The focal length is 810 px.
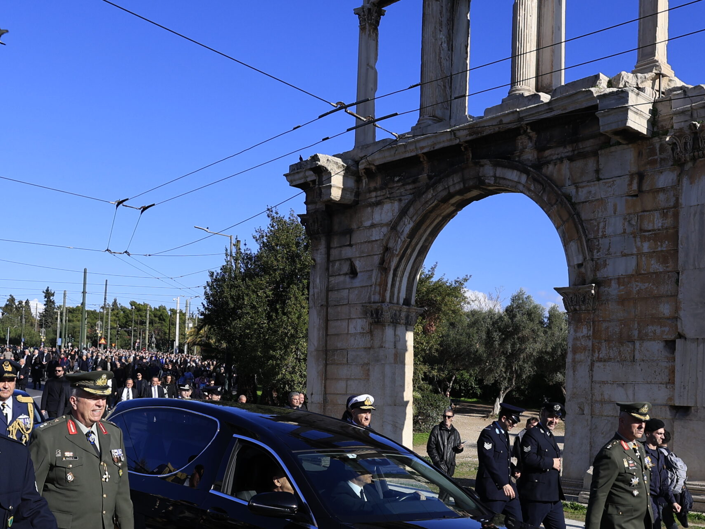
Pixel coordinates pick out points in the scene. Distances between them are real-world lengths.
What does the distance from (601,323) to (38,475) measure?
9643 mm

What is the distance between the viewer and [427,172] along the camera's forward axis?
15.6 m

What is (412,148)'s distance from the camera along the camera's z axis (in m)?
15.5

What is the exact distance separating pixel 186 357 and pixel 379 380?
122ft

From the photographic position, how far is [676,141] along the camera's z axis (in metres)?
11.6

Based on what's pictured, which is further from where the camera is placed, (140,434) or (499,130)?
(499,130)

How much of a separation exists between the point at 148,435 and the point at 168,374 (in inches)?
874

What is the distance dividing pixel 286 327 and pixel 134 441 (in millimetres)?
19273

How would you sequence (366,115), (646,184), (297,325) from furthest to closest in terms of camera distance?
(297,325) → (366,115) → (646,184)

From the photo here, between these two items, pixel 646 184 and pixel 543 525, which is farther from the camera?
pixel 646 184

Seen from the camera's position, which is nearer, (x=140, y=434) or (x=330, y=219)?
(x=140, y=434)

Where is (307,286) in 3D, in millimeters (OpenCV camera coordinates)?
(-1530, 746, 27367)

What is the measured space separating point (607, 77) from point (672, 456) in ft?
20.9

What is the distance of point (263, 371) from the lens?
25.5 meters

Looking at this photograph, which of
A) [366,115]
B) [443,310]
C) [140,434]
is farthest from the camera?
[443,310]

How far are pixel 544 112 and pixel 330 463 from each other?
31.0 feet

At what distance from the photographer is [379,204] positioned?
16601mm

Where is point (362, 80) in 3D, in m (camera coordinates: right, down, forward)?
(0.22, -3.90, 17.16)

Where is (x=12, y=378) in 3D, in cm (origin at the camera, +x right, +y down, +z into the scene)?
(-214, 72, 515)

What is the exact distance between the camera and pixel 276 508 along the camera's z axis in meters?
4.67

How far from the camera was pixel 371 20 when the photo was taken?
17245 mm

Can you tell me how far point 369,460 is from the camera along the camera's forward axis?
537 centimetres

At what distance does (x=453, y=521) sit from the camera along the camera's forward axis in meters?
4.92
